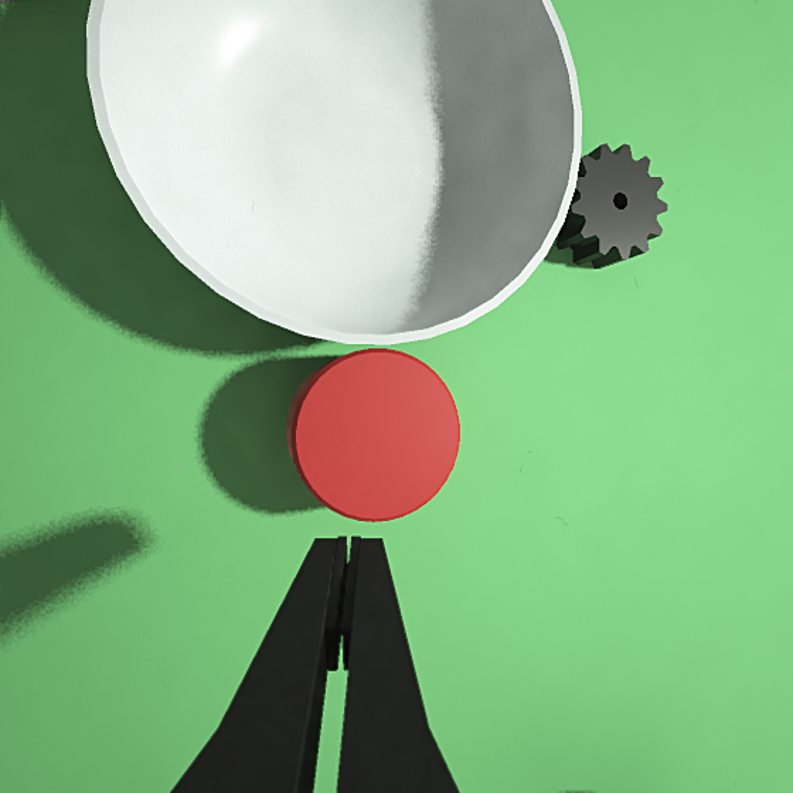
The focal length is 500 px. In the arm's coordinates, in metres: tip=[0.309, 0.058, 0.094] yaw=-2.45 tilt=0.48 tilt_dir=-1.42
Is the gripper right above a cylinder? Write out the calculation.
Cylinder: at (373, 434)
Where the gripper would land: (318, 498)
Gap right in the picture ≈ 0.014 m
Gap up in the picture ≈ 0.028 m
Picture right, in the arm's axes = (cos(yaw), sin(yaw)) = (cos(-2.45), sin(-2.45)) = (-0.770, -0.638)
Picture up, in the arm's axes = (-sin(yaw), cos(yaw)) = (0.638, -0.770)
Move = gap right * picture right + gap up * picture up = 0.014 * (-0.770, -0.638) + 0.028 * (0.638, -0.770) = (0.007, -0.030) m
Goal = tip + move = (0.309, 0.058) + (0.007, -0.030) = (0.316, 0.028) m
Distance to move = sqrt(0.007^2 + (-0.030)^2) = 0.031 m
Lined up (within 0.02 m)? 0.031 >= 0.02, so no
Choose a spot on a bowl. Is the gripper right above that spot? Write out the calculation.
Bowl: at (343, 150)
Where the gripper would land: (318, 498)
Gap right in the picture ≈ 0.008 m
Gap up in the picture ≈ 0.131 m
Picture right, in the arm's axes = (cos(yaw), sin(yaw)) = (cos(-2.45), sin(-2.45)) = (-0.770, -0.638)
Picture up, in the arm's axes = (-sin(yaw), cos(yaw)) = (0.638, -0.770)
Move = gap right * picture right + gap up * picture up = 0.008 * (-0.770, -0.638) + 0.131 * (0.638, -0.770) = (0.077, -0.106) m
Goal = tip + move = (0.309, 0.058) + (0.077, -0.106) = (0.386, -0.048) m
Distance to move = sqrt(0.077^2 + (-0.106)^2) = 0.131 m
Lined up (within 0.02 m)? 0.131 >= 0.02, so no
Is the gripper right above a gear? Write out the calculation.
Gear: at (612, 208)
Where the gripper would land: (318, 498)
Gap right in the picture ≈ 0.116 m
Gap up in the picture ≈ 0.115 m
Picture right, in the arm's axes = (cos(yaw), sin(yaw)) = (cos(-2.45), sin(-2.45)) = (-0.770, -0.638)
Picture up, in the arm's axes = (-sin(yaw), cos(yaw)) = (0.638, -0.770)
Move = gap right * picture right + gap up * picture up = 0.116 * (-0.770, -0.638) + 0.115 * (0.638, -0.770) = (-0.016, -0.163) m
Goal = tip + move = (0.309, 0.058) + (-0.016, -0.163) = (0.293, -0.105) m
Distance to move = sqrt((-0.016)^2 + (-0.163)^2) = 0.164 m
Lined up (within 0.02 m)? 0.164 >= 0.02, so no
